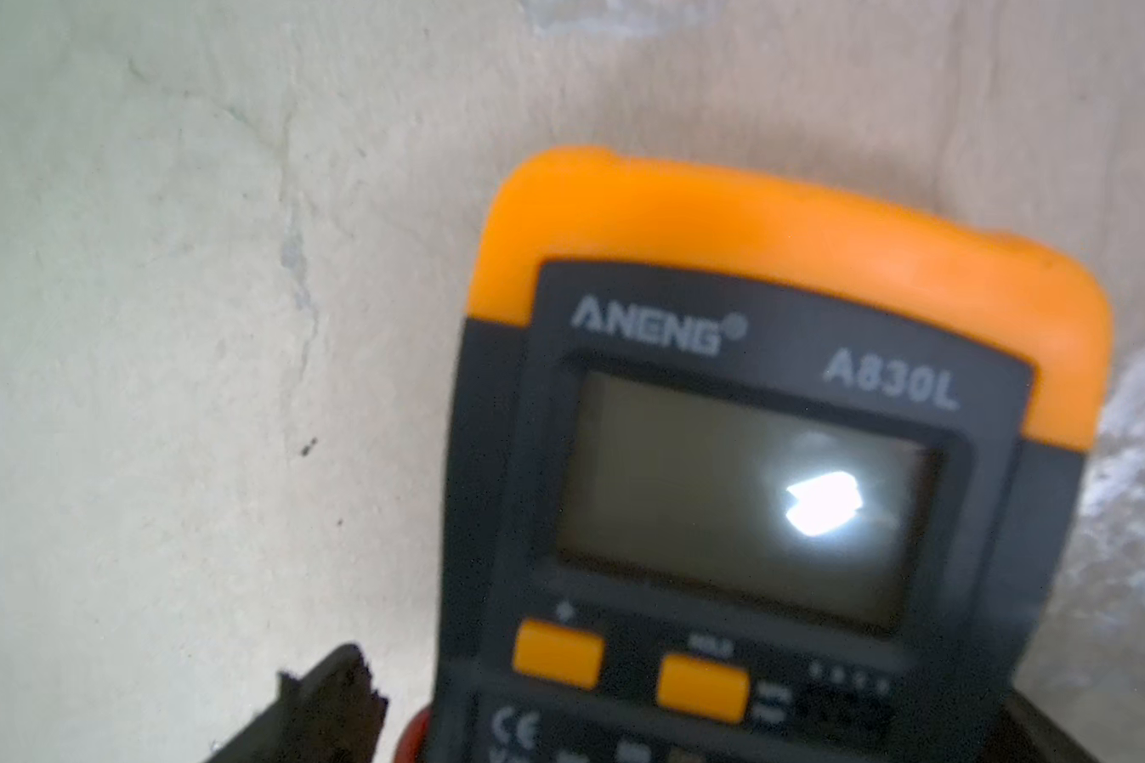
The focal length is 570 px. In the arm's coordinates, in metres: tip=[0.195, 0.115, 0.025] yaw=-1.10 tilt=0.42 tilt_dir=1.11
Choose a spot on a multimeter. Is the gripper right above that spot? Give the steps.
Multimeter: at (790, 705)
Where the gripper would land: (650, 683)
Offset right in the image ~ 0.022 m
Offset up in the image ~ 0.015 m, after correcting for the viewing angle (in raw pixels, the point is below the landing spot)
Image right, in the arm's axes = (cos(yaw), sin(yaw)) = (cos(-1.10), sin(-1.10)) = (0.454, -0.891)
Image up, in the arm's axes = (-sin(yaw), cos(yaw)) = (0.891, 0.454)
Move = offset right * image right + offset up * image up = 0.022 * (0.454, -0.891) + 0.015 * (0.891, 0.454) = (0.023, -0.013) m
Goal = tip + move = (0.195, 0.115) + (0.023, -0.013) = (0.218, 0.102) m
Distance to move = sqrt(0.023**2 + (-0.013)**2) = 0.026 m
Lined up (within 0.02 m)? 0.026 >= 0.02, so no
